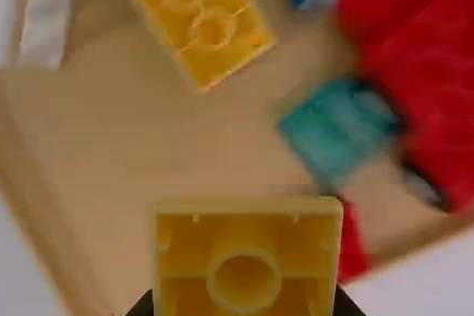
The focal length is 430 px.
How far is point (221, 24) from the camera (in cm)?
14.6
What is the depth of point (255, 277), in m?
0.077
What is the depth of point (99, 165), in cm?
17.2
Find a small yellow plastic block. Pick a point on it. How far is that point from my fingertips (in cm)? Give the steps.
Where the fingertips would meet: at (243, 307), depth ≈ 9.5 cm
Small yellow plastic block: at (245, 282), depth ≈ 7.7 cm
Ahead = object depth − fingertip depth = 7.7 − 9.5 = -1.8 cm
Right of the fingertips ≈ 0.0 cm
Down from the fingertips ≈ -1.1 cm
Straight-line distance = √(ahead² + right² + down²) = √((-1.8)² + 0.0² + (-1.1)²) = 2.1 cm
